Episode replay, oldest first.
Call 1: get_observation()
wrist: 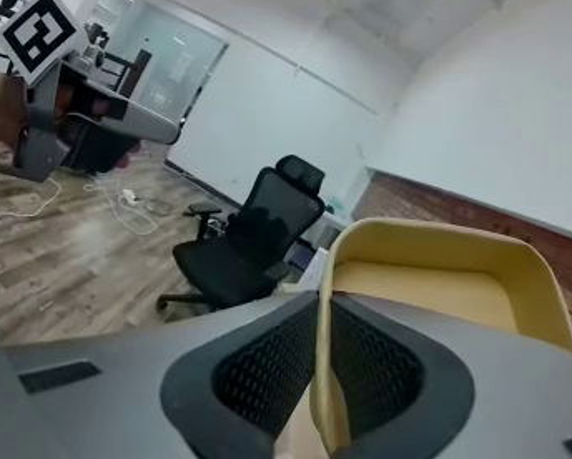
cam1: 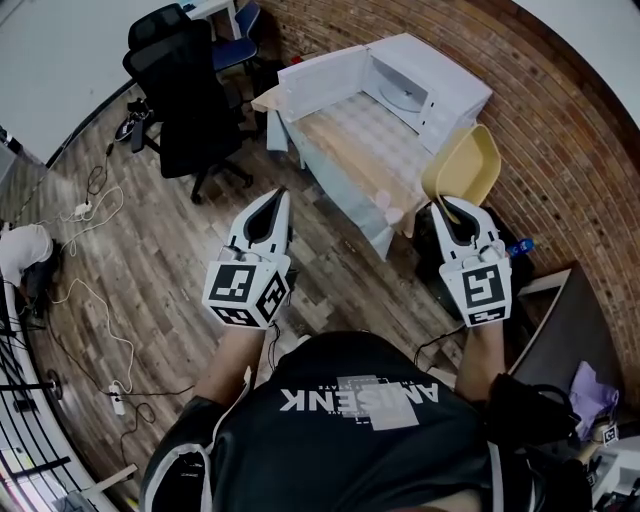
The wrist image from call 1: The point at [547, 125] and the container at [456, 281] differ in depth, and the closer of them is the container at [456, 281].
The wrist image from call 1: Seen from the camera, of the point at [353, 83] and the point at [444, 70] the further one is the point at [353, 83].
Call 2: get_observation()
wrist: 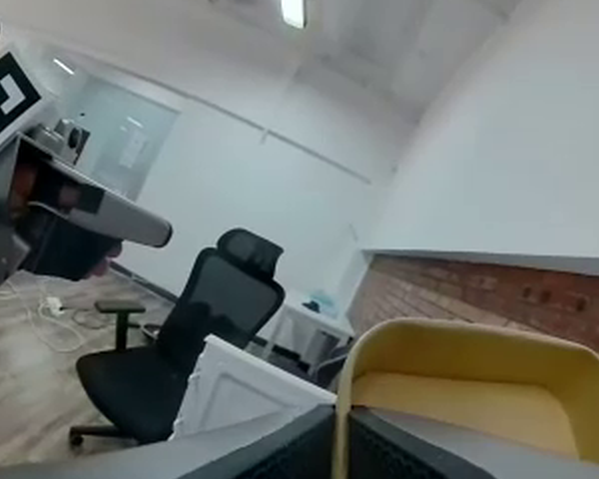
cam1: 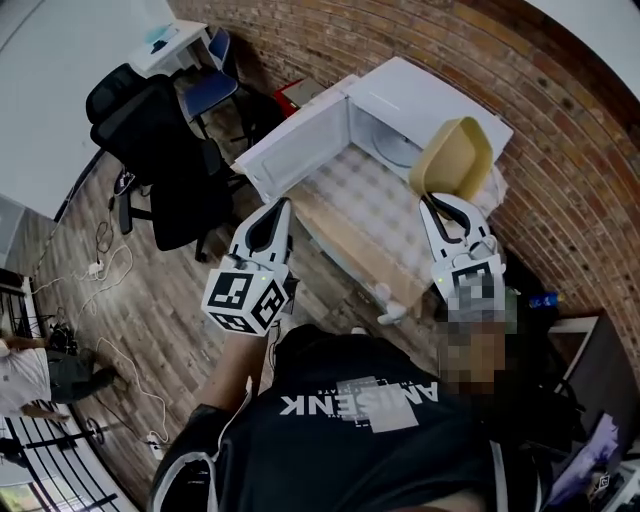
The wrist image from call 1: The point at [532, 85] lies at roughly 0.66 m from the camera.
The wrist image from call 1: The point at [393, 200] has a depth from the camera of 2.10 m.
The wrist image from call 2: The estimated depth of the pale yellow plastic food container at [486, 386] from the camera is 0.12 m.
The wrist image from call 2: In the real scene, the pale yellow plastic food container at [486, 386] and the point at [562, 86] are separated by 1.00 m, point to point.
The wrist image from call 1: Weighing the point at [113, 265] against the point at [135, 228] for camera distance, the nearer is the point at [113, 265].
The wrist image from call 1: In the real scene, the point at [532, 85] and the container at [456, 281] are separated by 1.28 m, point to point.
